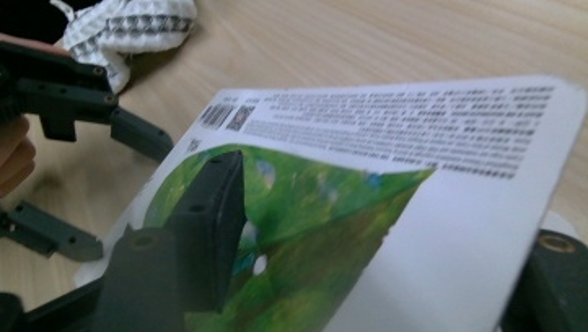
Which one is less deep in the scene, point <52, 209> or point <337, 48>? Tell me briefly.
Point <337, 48>, I think.
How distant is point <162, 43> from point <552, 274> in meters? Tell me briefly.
~0.271 m
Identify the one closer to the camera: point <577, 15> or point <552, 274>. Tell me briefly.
Point <552, 274> is nearer.
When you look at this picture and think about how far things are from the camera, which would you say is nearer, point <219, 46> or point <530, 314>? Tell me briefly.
Point <530, 314>, I think.
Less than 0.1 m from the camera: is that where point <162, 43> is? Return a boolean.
False
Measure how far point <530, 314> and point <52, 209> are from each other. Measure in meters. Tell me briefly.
Estimated: 0.276 m.
